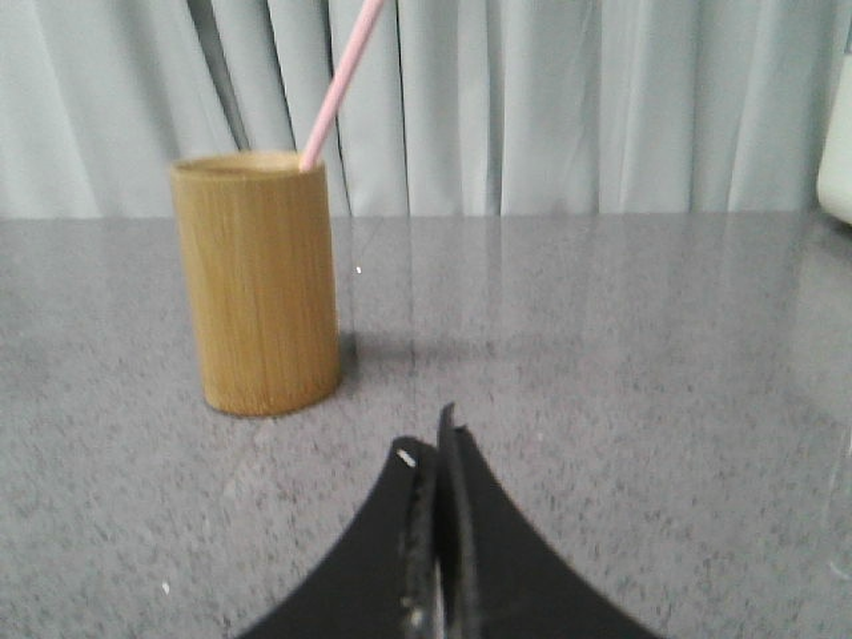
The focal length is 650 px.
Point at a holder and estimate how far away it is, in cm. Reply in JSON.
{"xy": [257, 284], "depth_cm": 33.3}
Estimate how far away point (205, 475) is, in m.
0.312
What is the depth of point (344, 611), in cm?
6.6
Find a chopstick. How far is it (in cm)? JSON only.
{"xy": [338, 80], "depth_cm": 32.2}
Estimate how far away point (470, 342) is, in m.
0.442
